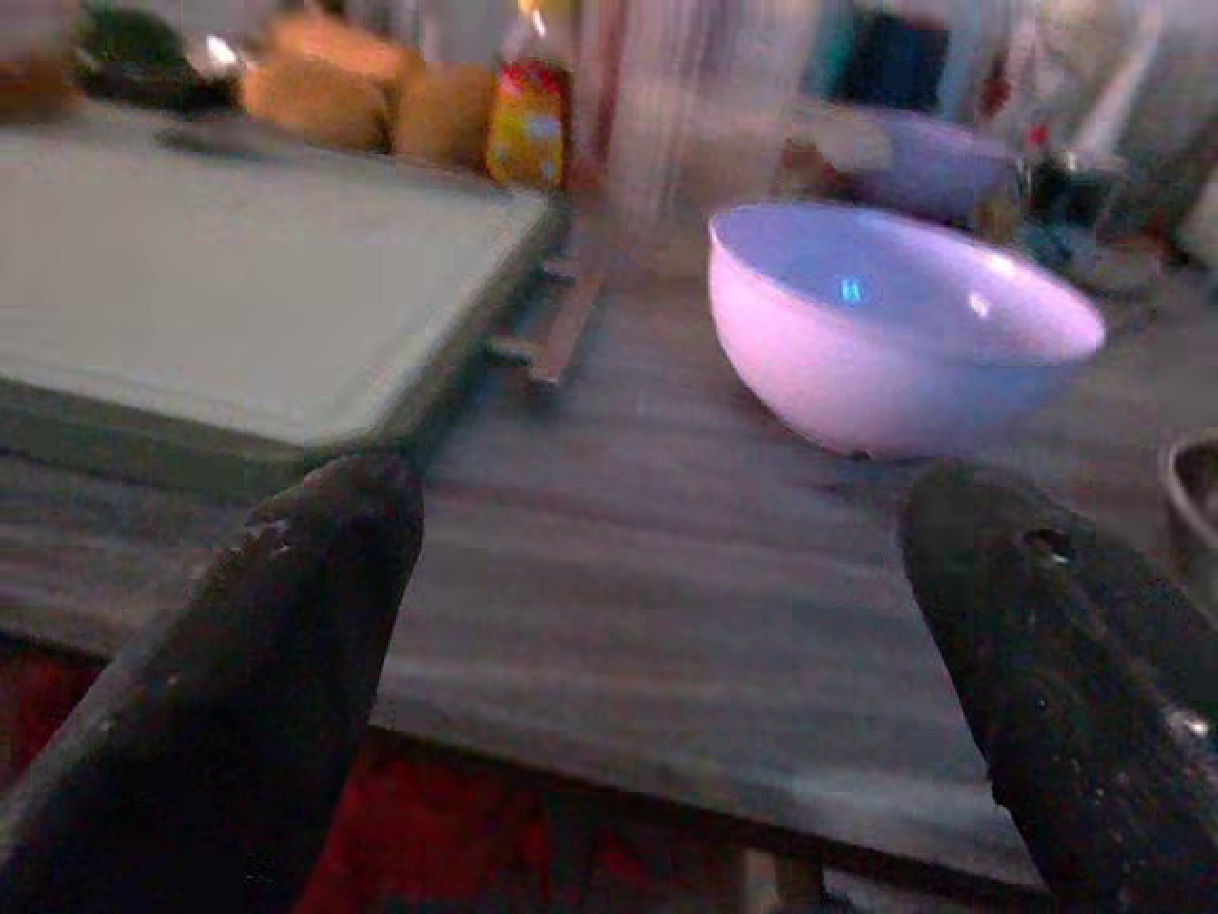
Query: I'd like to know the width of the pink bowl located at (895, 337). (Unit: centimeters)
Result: ~11.6 cm
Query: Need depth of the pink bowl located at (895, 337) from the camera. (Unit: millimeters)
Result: ~223 mm
